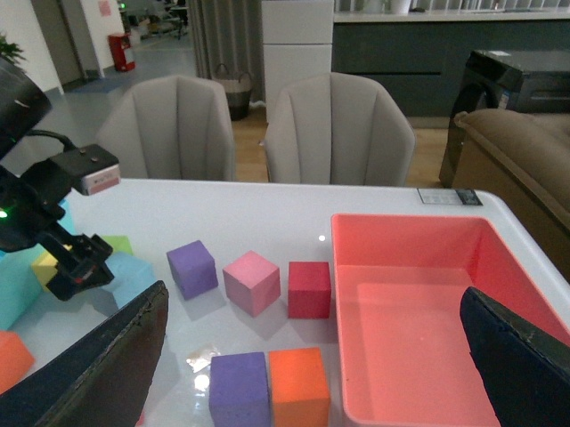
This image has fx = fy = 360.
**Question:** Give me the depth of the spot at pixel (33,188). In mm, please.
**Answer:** 322 millimetres

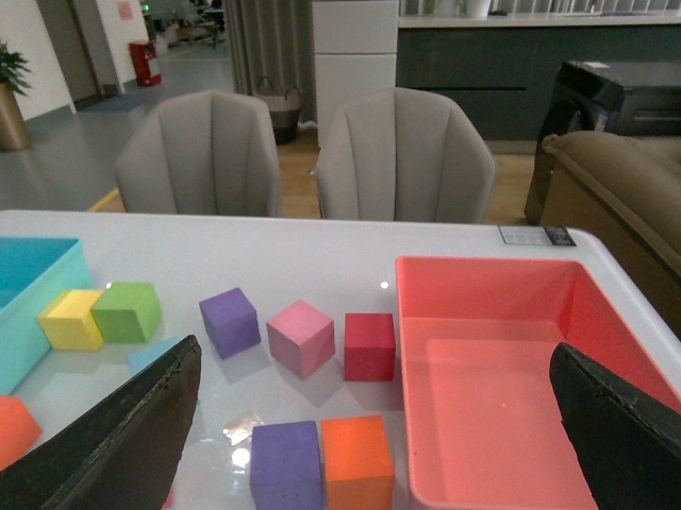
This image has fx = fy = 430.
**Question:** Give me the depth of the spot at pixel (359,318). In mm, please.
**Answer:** 545 millimetres

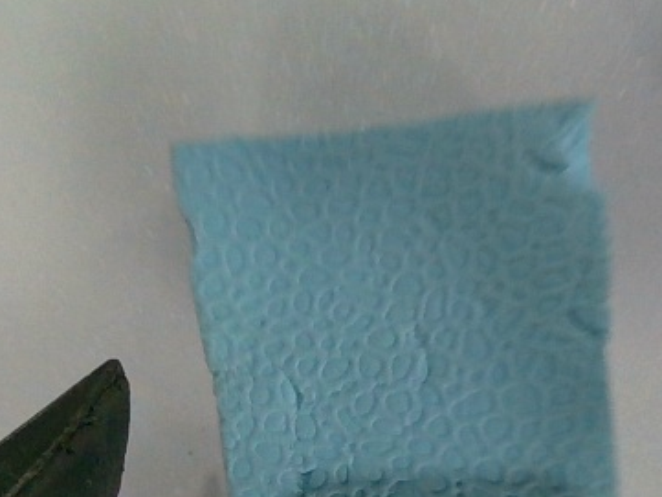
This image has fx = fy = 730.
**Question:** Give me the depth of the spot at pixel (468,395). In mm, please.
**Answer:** 109 millimetres

